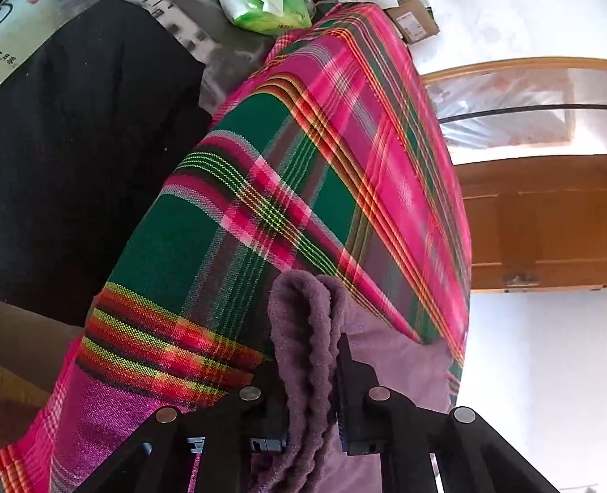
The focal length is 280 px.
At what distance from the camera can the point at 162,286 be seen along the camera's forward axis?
0.082 meters

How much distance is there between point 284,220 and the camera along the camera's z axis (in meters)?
0.129

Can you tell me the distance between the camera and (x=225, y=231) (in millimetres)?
103

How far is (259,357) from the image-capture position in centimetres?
11.0

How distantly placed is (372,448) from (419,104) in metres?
0.486

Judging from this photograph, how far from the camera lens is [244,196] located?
0.367ft

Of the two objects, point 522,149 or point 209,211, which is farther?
point 522,149

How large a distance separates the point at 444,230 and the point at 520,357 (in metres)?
1.207

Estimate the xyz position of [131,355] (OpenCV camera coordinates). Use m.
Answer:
(-0.055, 0.033, 0.070)

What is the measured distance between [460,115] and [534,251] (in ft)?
3.165

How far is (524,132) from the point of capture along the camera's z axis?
4.147 feet

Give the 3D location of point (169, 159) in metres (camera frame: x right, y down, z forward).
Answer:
(-0.102, -0.067, 0.185)

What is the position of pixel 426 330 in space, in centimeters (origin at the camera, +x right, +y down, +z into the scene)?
(15.0, 10.2, 30.1)

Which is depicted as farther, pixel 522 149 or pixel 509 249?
pixel 522 149

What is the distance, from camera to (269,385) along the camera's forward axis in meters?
0.078

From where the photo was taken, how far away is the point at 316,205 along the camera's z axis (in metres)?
0.148

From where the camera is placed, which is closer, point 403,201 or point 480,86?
point 403,201

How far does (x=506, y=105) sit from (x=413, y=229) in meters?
1.687

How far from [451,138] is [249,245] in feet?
6.410

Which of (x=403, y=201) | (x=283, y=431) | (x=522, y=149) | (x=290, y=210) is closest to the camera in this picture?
(x=283, y=431)

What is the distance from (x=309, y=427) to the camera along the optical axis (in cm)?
7.0

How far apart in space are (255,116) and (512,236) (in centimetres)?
152.2

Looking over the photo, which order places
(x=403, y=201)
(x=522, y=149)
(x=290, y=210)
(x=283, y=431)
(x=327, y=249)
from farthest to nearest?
(x=522, y=149) > (x=403, y=201) > (x=327, y=249) > (x=290, y=210) > (x=283, y=431)
